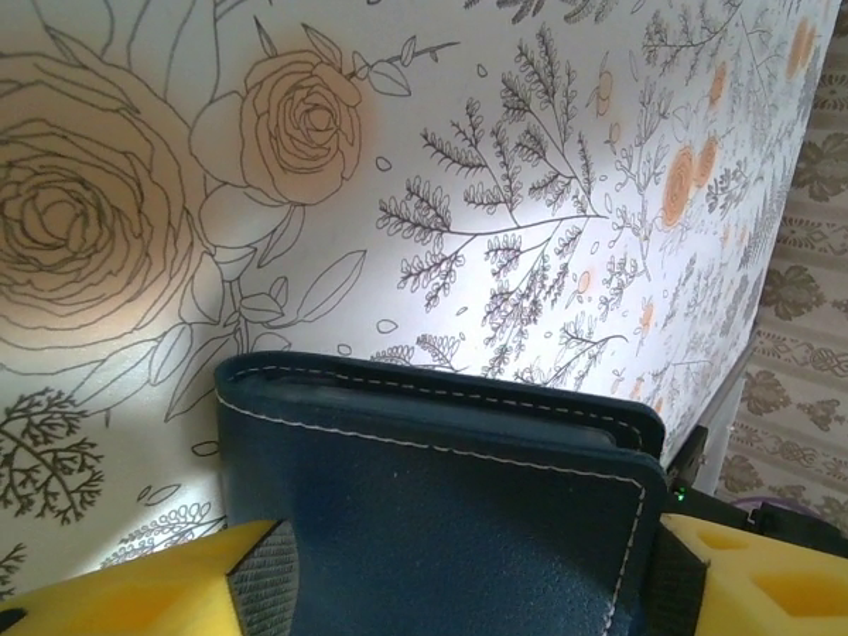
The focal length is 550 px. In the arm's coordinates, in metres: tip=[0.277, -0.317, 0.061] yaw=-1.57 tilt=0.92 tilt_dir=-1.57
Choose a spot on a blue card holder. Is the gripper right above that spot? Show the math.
Blue card holder: at (472, 516)
Where the gripper would land: (467, 541)
Error right in the picture: about -0.003 m
Error up in the picture: about 0.010 m
Picture right, in the arm's axes = (cos(yaw), sin(yaw)) = (cos(-1.57), sin(-1.57)) = (0.001, -1.000)
Picture up, in the arm's axes = (-sin(yaw), cos(yaw)) = (1.000, 0.001)
Move = error right * picture right + error up * picture up = -0.003 * (0.001, -1.000) + 0.010 * (1.000, 0.001) = (0.010, 0.003) m
Target = tip + move = (0.277, -0.317) + (0.010, 0.003) = (0.287, -0.314) m
Length of the move = sqrt(0.010^2 + 0.003^2) = 0.010 m
Lined up (within 0.02 m)? 0.010 < 0.02, so yes
